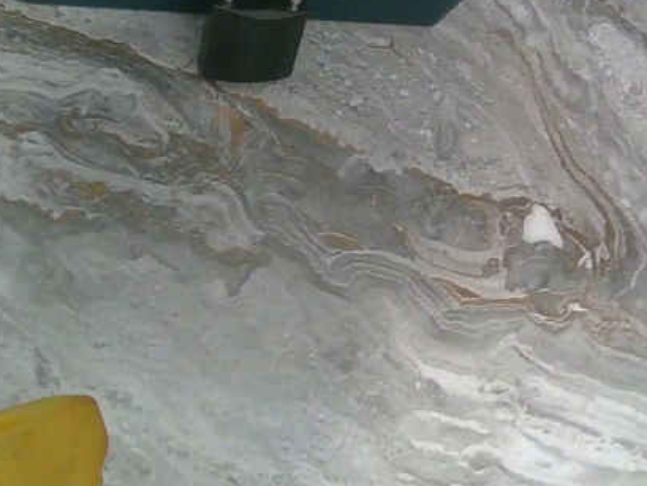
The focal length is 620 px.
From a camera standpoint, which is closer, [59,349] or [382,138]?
[59,349]

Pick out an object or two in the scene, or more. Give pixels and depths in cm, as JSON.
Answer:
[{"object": "padlock", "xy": [252, 38], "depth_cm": 19.5}]

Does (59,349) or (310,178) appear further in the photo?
(310,178)

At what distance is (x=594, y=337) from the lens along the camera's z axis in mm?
258

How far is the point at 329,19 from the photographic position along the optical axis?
23.3cm

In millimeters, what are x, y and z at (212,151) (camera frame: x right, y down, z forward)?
(-36, -30, 207)

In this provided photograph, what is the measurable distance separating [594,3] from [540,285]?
0.159 metres

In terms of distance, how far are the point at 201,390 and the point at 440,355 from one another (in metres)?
0.086

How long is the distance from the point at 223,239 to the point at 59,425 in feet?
0.382

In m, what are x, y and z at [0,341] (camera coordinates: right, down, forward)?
(-0.084, 0.025, 0.175)

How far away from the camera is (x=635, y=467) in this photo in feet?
0.831

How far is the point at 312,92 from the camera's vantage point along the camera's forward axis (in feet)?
0.740

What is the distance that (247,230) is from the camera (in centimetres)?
20.7

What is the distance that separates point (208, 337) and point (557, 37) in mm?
215

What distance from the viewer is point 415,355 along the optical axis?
0.223 metres

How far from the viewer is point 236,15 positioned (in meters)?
0.188

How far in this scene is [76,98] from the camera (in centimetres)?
19.3

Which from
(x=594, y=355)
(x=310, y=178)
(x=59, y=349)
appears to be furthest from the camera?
(x=594, y=355)
